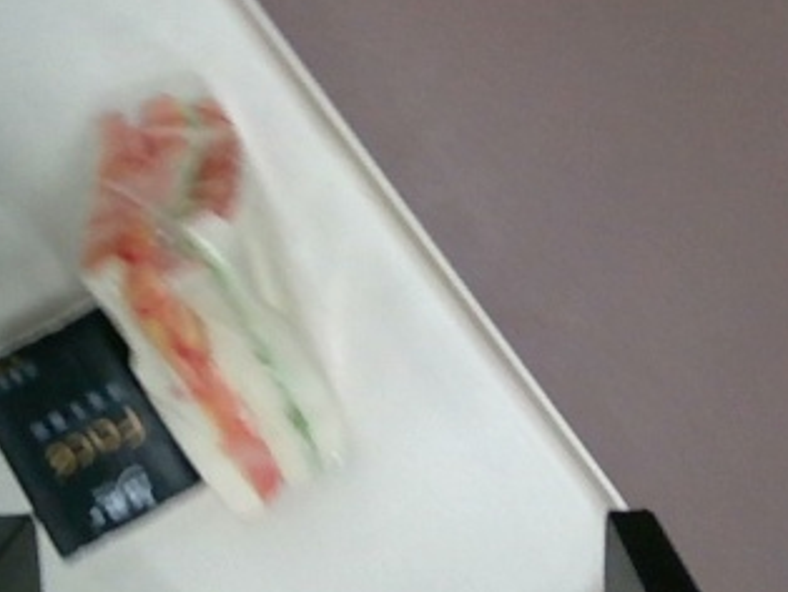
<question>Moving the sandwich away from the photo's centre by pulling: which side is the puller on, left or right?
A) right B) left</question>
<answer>B) left</answer>
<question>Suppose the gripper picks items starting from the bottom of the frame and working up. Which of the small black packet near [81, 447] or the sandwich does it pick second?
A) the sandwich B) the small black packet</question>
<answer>A) the sandwich</answer>
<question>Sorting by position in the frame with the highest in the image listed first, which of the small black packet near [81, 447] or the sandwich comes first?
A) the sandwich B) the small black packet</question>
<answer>A) the sandwich</answer>
